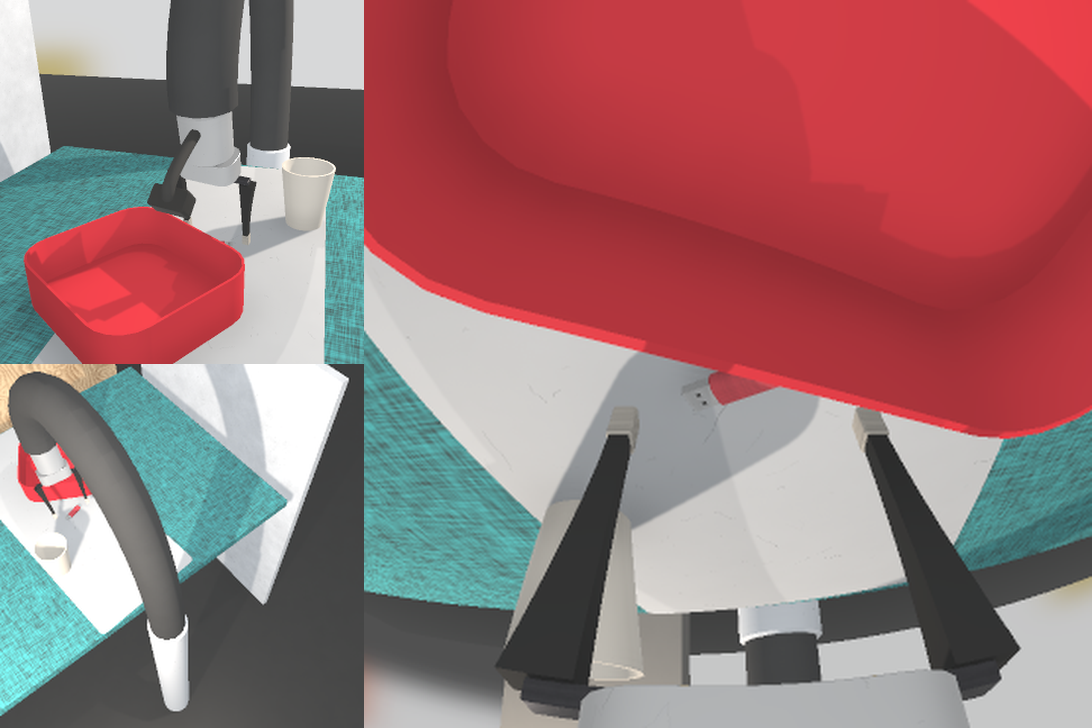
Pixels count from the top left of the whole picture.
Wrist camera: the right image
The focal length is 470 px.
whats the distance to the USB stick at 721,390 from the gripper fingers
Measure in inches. Around 0.6 inches, I'd say.
